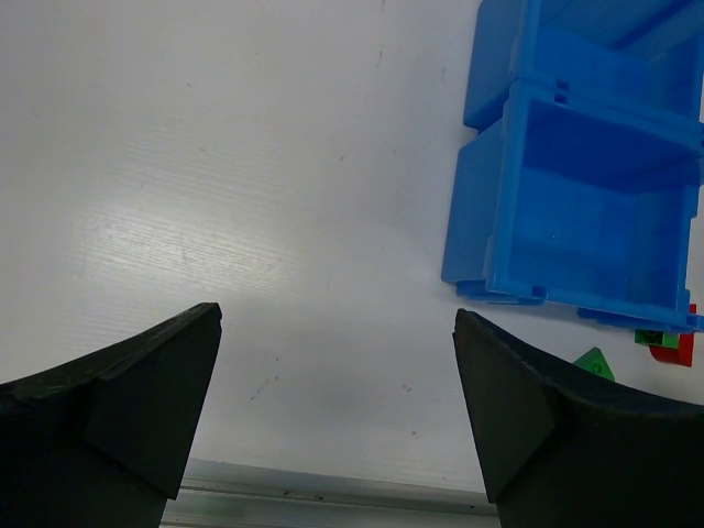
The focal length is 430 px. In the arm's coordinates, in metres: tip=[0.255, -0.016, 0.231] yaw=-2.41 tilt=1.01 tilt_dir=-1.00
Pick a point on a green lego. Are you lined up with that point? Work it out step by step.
Green lego: at (649, 338)
Spot straight below the gripper: (280, 314)
Offset right in the image ~ 0.374 m
Offset up in the image ~ -0.024 m
Image right, in the arm's axes = (cos(yaw), sin(yaw)) = (cos(-2.41), sin(-2.41)) = (-0.744, -0.668)
Image up, in the arm's axes = (-sin(yaw), cos(yaw)) = (0.668, -0.744)
Move = offset right * image right + offset up * image up = 0.374 * (-0.744, -0.668) + (-0.024) * (0.668, -0.744) = (-0.294, -0.232) m
Goal = tip + move = (0.255, -0.016) + (-0.294, -0.232) = (-0.039, -0.248) m
Length of the move = sqrt((-0.294)**2 + (-0.232)**2) = 0.375 m
Lined up (within 0.02 m)? 0.375 >= 0.02, so no
